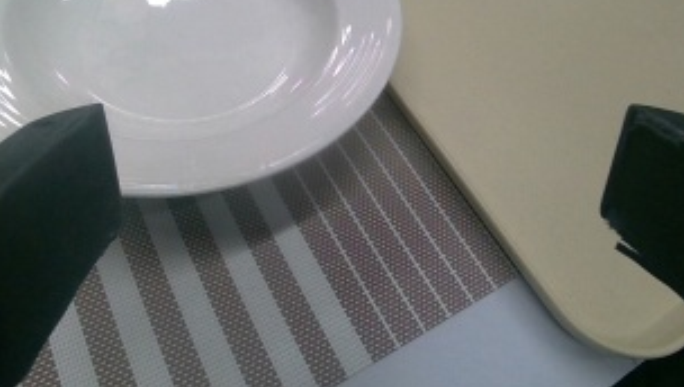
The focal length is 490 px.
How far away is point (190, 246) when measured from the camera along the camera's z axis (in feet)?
0.66

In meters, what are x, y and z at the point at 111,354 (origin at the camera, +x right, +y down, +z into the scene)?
(-0.084, 0.058, 0.178)

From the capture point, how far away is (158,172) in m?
0.18

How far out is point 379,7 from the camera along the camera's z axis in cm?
23.9

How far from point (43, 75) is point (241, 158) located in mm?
110

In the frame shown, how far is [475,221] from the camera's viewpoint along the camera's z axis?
22.7 cm

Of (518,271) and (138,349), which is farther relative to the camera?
(518,271)

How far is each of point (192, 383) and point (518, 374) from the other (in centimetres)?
12.5

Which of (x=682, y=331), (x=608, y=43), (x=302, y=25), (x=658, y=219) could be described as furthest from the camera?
(x=608, y=43)

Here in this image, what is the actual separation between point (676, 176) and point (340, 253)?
0.15m

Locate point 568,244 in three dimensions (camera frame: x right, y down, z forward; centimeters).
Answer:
(10.3, 2.3, 22.7)

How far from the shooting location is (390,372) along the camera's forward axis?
19.0 centimetres

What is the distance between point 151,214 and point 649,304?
0.22 meters

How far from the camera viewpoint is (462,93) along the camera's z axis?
26.0cm

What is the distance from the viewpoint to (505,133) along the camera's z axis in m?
0.25

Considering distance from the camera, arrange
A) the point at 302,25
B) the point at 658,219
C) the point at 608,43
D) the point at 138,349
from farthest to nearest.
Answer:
the point at 608,43 → the point at 302,25 → the point at 138,349 → the point at 658,219

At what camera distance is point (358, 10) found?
0.24 meters

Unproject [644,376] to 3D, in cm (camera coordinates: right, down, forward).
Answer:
(12.2, 7.4, 20.3)

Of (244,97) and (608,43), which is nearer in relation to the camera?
(244,97)

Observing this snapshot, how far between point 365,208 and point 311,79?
0.07 meters

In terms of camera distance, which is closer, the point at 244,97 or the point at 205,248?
the point at 205,248

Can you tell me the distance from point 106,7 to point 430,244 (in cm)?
20.3

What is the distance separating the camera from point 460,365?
0.641 ft
